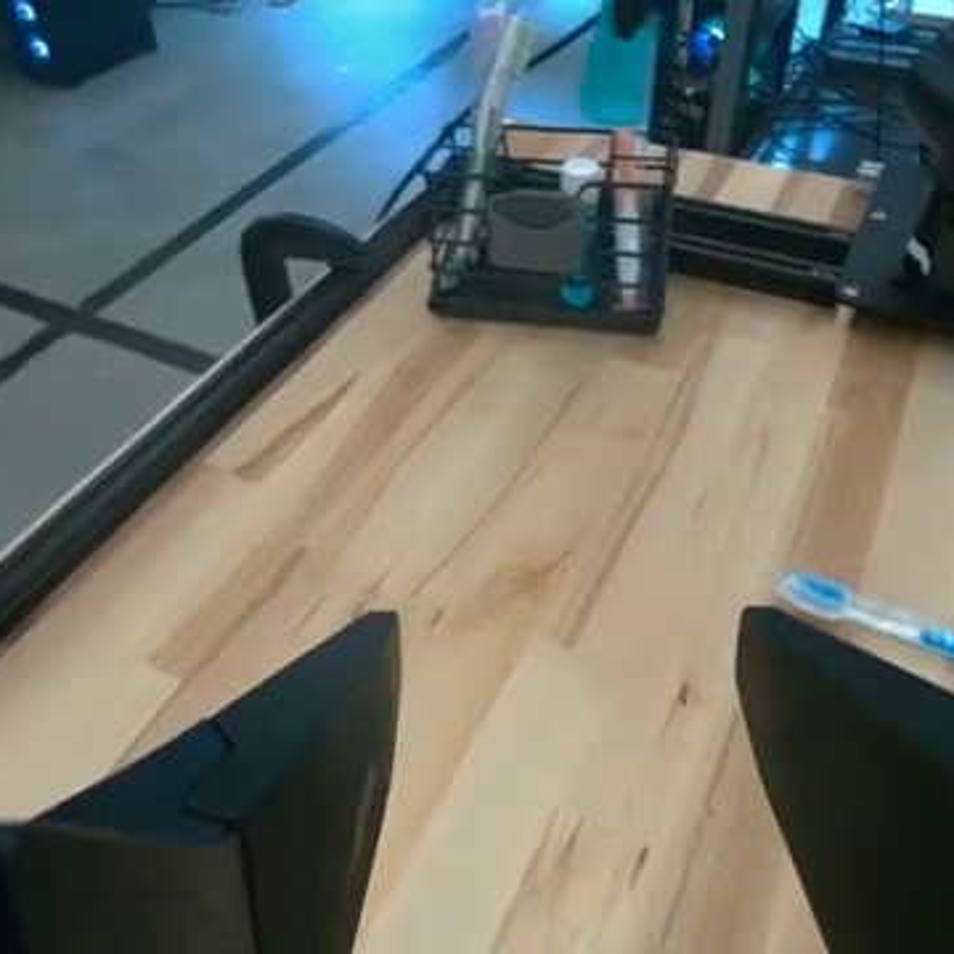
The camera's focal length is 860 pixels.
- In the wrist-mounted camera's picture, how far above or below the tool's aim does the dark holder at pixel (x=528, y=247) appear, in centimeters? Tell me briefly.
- That's 1.5 cm up, gripper frame.
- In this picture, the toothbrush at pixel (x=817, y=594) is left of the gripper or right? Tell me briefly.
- Right!
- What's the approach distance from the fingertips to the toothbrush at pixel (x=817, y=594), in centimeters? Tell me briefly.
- Roughly 26.0 cm.
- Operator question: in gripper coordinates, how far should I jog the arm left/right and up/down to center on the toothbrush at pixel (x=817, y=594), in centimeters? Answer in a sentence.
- It's 13.5 cm right and 12.8 cm down in the gripper's frame.
